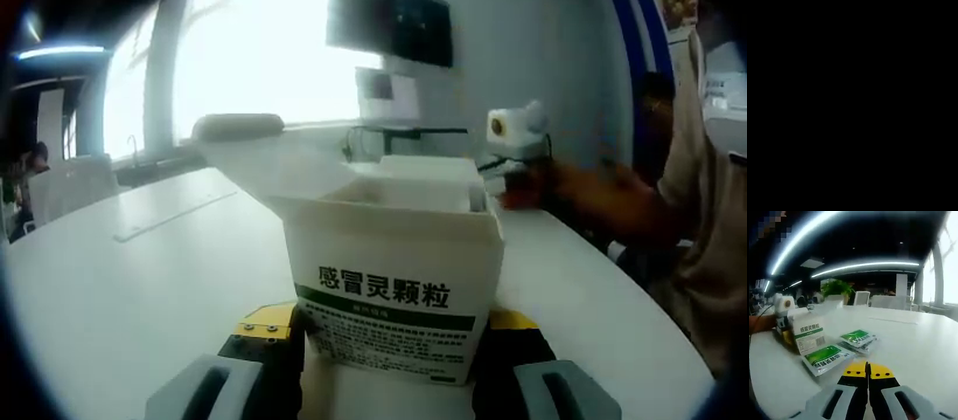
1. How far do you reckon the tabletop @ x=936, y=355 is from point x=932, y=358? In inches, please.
1.0 inches
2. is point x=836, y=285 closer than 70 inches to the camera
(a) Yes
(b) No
(a) Yes
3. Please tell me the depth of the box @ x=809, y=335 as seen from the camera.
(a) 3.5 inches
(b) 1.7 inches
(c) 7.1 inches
(c) 7.1 inches
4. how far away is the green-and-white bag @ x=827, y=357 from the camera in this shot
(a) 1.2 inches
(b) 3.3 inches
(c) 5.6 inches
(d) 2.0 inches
(c) 5.6 inches
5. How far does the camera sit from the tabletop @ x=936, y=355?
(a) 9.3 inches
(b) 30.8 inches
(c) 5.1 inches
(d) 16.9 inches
(c) 5.1 inches
